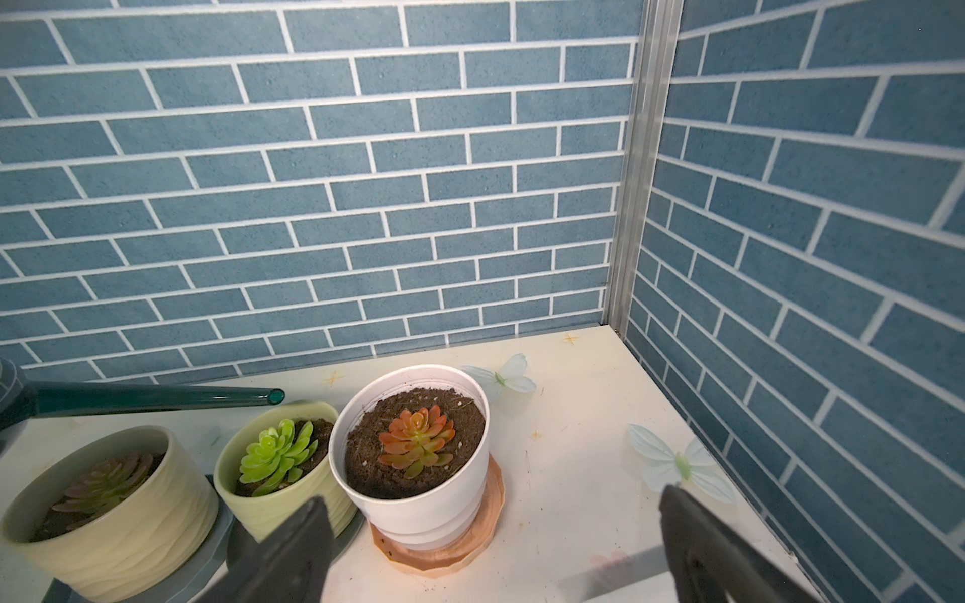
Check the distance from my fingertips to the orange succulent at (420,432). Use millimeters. 203mm.
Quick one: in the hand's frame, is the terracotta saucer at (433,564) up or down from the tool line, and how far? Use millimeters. 231mm down.
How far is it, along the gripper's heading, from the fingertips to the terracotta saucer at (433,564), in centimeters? 11.3cm.
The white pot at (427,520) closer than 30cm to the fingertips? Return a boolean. True
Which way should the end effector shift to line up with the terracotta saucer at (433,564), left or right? Left.
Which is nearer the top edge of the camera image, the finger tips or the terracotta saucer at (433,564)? The finger tips.
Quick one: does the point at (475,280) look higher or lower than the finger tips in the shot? Higher.
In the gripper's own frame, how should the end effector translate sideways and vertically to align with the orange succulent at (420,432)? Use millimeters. 58mm left; 123mm down.
